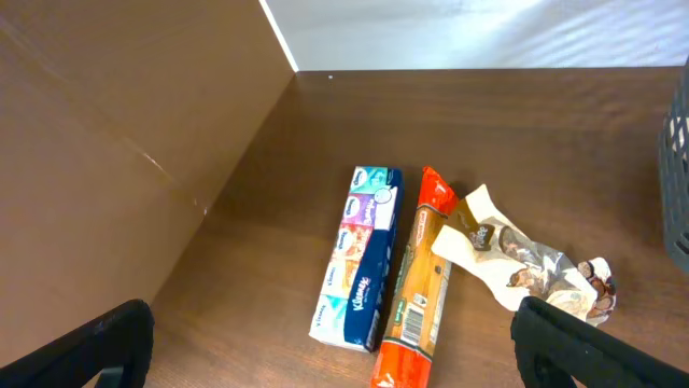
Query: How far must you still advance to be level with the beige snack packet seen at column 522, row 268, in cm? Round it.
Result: Approximately 26 cm.
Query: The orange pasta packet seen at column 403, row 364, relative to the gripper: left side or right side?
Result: Right.
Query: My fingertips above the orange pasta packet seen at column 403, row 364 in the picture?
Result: Yes.
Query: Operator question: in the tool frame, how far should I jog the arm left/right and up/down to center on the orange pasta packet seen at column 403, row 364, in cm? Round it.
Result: Right: 6 cm, down: 26 cm.
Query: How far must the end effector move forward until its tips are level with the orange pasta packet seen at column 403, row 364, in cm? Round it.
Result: Approximately 19 cm.
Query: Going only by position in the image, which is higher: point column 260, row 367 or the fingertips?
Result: The fingertips.
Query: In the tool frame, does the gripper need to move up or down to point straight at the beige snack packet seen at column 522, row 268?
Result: Down.
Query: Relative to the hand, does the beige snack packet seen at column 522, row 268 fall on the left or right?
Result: Right.
